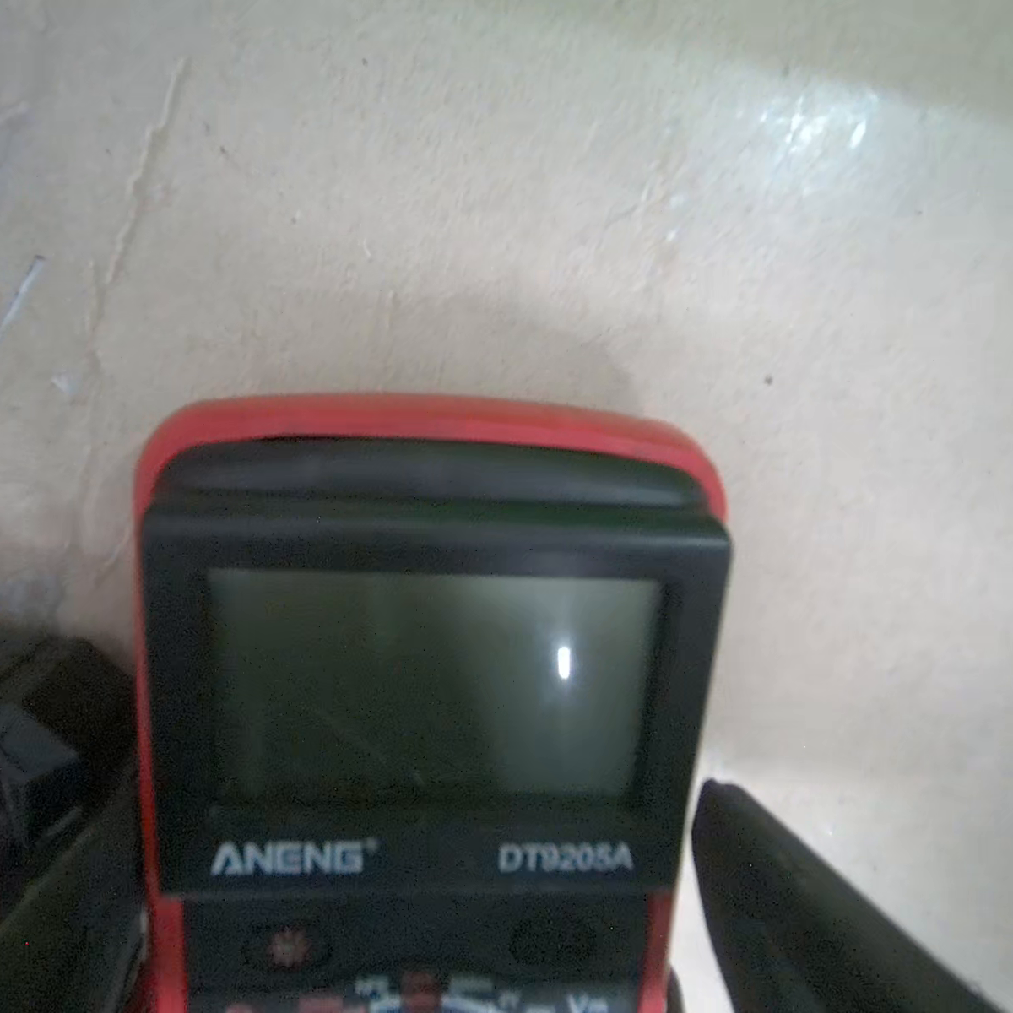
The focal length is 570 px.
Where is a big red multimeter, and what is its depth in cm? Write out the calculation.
Position in the image: (434, 578)
Endpoints: (138, 704), (703, 704)
Apparent size = 703 - 138 = 565 px
True size ≈ 7.7 cm
Distance = focal length × true size / apparent size = 570 × 7.7 / 565 = 7.8 cm
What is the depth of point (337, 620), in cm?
7.5
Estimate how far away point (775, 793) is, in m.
0.120
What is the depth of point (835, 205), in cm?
9.7
